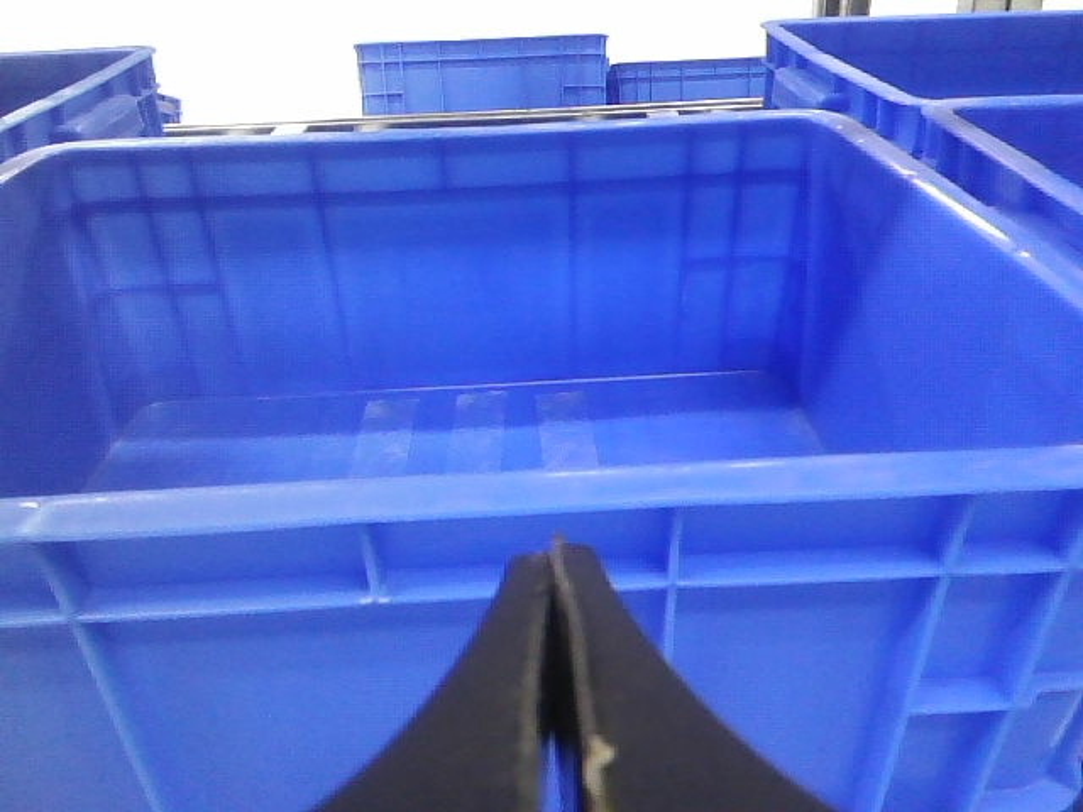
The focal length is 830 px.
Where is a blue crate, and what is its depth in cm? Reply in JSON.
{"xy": [520, 71], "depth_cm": 138.9}
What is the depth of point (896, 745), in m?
0.22
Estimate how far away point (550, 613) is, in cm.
9.5
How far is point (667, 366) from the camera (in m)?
0.52
